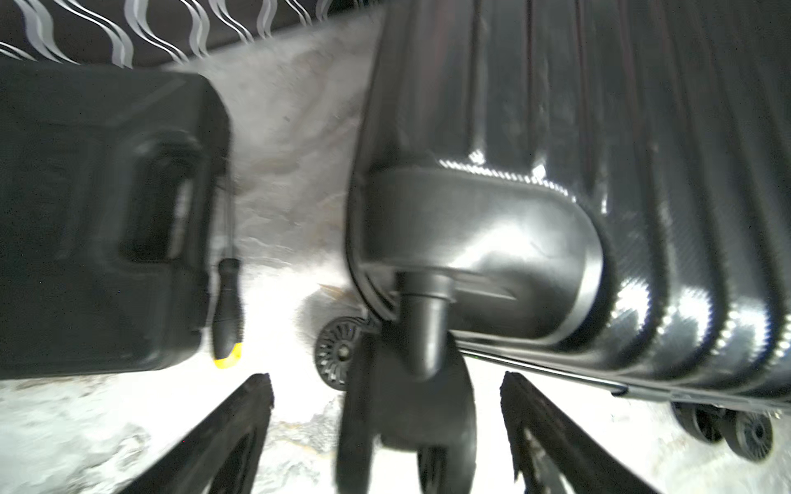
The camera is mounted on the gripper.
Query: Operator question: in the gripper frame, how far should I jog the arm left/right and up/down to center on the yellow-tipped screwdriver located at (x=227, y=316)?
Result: left: 5.6 inches, down: 3.0 inches
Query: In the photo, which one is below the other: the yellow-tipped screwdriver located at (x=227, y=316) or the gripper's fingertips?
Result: the gripper's fingertips
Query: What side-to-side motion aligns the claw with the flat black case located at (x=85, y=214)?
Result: left: 8.6 inches
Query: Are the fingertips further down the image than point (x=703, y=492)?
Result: no
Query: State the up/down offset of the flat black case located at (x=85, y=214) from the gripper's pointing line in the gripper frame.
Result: up: 0.5 inches
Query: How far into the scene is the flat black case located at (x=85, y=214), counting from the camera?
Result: ~7.7 inches
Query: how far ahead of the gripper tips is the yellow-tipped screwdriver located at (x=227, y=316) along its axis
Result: ~4.8 inches
